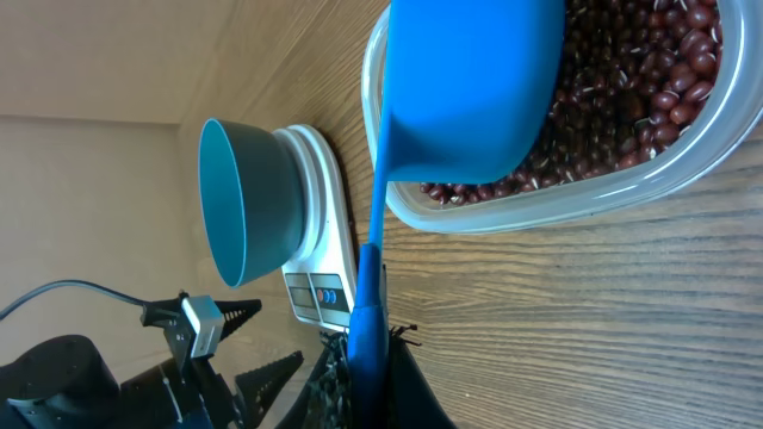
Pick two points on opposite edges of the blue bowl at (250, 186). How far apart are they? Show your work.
True span: about 13.7 cm
Edges: (242, 125), (262, 274)
Span in pixels = sqrt((262 - 242)^2 + (274 - 125)^2) = 150 px
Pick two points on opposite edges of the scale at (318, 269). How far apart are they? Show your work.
True span: about 21.5 cm
Edges: (310, 126), (322, 326)
Span in pixels = sqrt((322 - 310)^2 + (326 - 126)^2) = 200 px
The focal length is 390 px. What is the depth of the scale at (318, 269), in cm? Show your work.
Depth = focal length * true span / span in pixels = 390 * 21.5 / 200 = 41.9 cm
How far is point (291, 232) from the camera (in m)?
0.356
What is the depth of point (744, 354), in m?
0.152
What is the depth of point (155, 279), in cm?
105.2
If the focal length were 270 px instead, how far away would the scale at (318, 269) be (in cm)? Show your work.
Depth = focal length * true span / span in pixels = 270 * 21.5 / 200 = 29.0 cm
